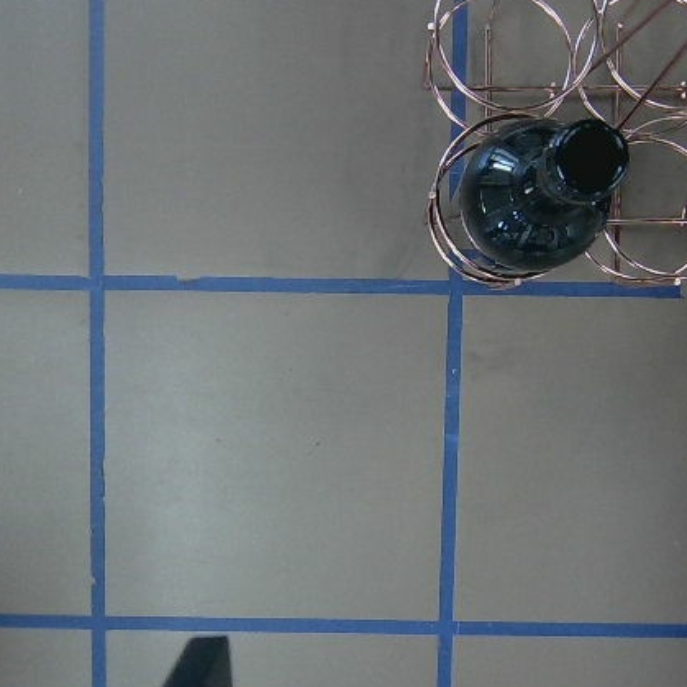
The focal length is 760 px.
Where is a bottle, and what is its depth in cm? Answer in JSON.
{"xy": [536, 220], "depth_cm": 33.6}
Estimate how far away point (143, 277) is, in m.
0.517
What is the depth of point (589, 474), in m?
0.528
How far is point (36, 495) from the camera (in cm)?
52.8
